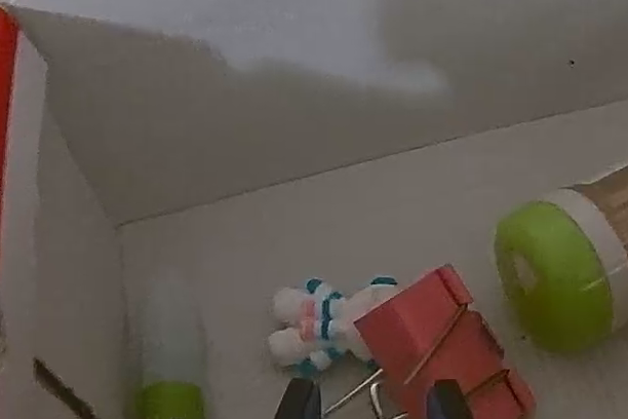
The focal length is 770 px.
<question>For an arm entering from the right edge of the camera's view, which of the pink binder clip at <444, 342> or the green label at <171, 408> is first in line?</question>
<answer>the pink binder clip</answer>
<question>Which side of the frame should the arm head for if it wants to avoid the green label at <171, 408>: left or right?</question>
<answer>right</answer>
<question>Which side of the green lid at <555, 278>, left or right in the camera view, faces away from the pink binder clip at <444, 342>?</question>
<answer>right</answer>
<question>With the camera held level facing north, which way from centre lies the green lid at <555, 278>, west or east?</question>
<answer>east</answer>
